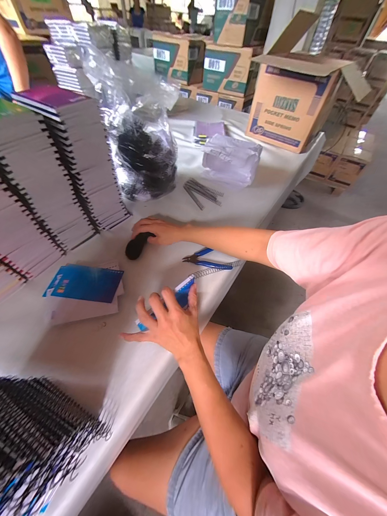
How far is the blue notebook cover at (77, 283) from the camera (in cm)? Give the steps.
Edges: (52, 279), (119, 286)
Actual size: about 15.0 cm
Apparent size = sqrt((119 - 52)^2 + (286 - 279)^2) = 67 px
Focal length: about 180 px
Distance = focal length * actual size / apparent size = 180 * 15.0 / 67 = 40.3 cm
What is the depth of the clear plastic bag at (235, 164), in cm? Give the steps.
Edges: (203, 149), (259, 162)
Actual size: about 20.9 cm
Apparent size = sqrt((259 - 203)^2 + (162 - 149)^2) = 57 px
Distance = focal length * actual size / apparent size = 180 * 20.9 / 57 = 66.0 cm
